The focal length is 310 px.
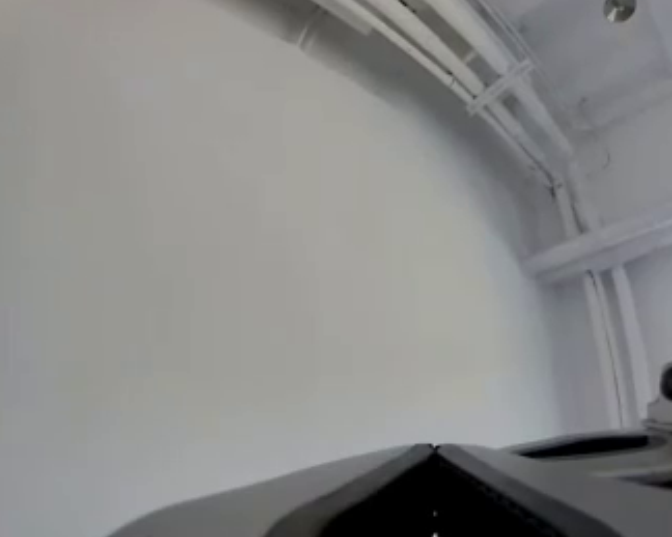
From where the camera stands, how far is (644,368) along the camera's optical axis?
3.435ft

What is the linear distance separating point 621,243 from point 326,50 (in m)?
1.705

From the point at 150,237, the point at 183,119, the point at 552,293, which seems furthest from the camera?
the point at 552,293

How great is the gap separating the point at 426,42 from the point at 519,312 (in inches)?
54.13

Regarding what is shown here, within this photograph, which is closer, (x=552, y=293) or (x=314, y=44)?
(x=314, y=44)

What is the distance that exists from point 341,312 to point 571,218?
1594 millimetres

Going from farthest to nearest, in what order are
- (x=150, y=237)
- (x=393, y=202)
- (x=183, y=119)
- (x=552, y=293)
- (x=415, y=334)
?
(x=552, y=293), (x=393, y=202), (x=415, y=334), (x=183, y=119), (x=150, y=237)

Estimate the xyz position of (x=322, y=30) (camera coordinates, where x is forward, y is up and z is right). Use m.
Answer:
(1.312, 1.121, -0.118)

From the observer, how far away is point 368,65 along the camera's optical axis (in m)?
1.408

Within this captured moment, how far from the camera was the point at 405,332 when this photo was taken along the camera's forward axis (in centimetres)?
99.9

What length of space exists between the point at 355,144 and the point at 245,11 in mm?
734

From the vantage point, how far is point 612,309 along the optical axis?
1283mm

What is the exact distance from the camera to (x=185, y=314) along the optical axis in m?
0.704

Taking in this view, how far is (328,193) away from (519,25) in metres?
1.624

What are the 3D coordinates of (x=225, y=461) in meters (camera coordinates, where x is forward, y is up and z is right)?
(0.636, -0.416, -0.262)

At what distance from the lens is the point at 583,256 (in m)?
1.311

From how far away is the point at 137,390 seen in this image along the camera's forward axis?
1.978 feet

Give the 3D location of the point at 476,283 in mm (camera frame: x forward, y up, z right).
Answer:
(1286, -64, 614)

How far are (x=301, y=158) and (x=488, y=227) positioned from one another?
1030 mm

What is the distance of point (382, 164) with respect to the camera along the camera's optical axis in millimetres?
1212

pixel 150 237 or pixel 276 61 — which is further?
pixel 276 61

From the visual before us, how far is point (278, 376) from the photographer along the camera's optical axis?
762mm

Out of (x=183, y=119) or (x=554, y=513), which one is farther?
(x=183, y=119)
